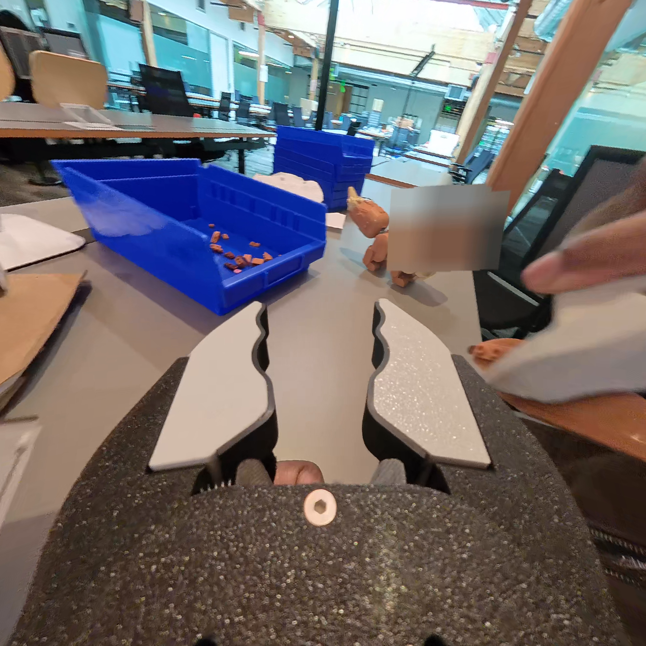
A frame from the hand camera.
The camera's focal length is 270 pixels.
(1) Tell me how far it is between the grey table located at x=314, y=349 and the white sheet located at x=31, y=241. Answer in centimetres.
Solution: 41.2 centimetres.
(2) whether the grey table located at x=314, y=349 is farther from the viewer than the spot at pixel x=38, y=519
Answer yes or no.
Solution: Yes.
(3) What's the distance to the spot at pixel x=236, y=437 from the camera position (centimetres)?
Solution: 6.6 centimetres.
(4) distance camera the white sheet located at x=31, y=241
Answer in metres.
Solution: 0.365 metres.
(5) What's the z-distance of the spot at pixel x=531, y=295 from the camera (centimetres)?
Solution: 133.7 centimetres.
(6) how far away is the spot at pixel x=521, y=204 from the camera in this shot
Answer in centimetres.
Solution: 223.0 centimetres.
